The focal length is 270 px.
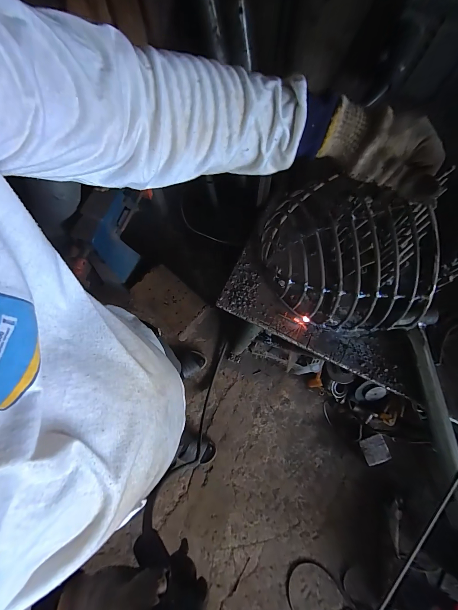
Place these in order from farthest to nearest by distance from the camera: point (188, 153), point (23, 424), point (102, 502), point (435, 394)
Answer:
point (435, 394)
point (188, 153)
point (102, 502)
point (23, 424)

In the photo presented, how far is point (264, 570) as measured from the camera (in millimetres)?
1040

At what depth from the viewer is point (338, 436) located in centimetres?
116.6

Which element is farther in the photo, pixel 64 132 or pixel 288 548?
pixel 288 548

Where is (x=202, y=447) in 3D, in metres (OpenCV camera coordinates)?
(-0.110, 0.587, 1.135)

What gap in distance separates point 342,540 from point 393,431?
1.514ft

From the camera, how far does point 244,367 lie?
1236 mm

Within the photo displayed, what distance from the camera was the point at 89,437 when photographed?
0.739ft

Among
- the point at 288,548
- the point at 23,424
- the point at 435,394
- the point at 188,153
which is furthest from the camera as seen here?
the point at 288,548

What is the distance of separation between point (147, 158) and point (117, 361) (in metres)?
0.198

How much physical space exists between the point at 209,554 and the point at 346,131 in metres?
1.383

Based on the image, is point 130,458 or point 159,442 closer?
point 130,458

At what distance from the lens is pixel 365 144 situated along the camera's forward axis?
0.286 meters

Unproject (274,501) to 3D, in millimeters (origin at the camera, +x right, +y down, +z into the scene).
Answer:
(182, 791, 1105)

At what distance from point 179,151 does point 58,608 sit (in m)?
0.458

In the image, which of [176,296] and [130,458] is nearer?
[130,458]

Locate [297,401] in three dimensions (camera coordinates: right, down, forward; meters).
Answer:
(0.302, 0.427, 1.212)

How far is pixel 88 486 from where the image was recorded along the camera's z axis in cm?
22.2

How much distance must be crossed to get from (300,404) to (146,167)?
1170 mm

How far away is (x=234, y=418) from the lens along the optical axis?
1.182m

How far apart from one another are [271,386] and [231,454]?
32.4cm

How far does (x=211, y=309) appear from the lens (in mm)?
1295

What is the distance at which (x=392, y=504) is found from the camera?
105.4 cm
